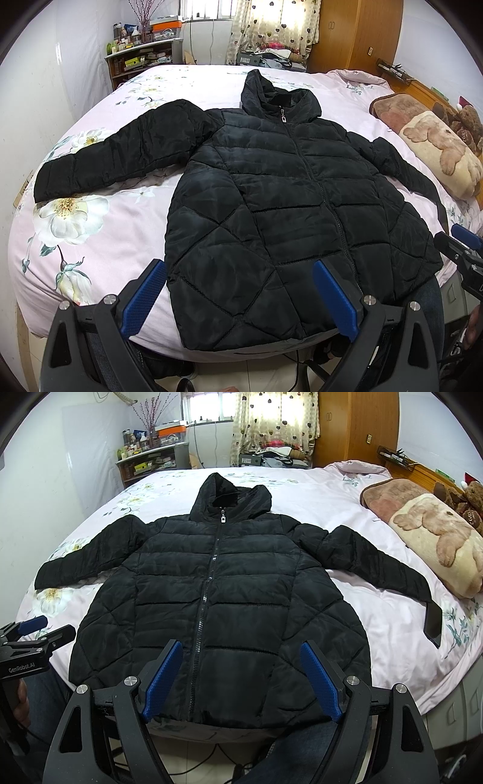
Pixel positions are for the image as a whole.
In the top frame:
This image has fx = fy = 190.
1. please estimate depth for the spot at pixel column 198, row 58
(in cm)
Approx. 150 centimeters.
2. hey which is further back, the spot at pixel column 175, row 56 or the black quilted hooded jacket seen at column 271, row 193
The spot at pixel column 175, row 56.
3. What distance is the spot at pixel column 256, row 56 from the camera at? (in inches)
Approx. 53 inches.
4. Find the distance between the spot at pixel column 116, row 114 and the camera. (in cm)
Approx. 42 centimeters.
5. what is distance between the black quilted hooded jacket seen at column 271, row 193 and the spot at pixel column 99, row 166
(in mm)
Approx. 316 millimeters.
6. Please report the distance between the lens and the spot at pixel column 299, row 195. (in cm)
Approx. 28 centimeters.
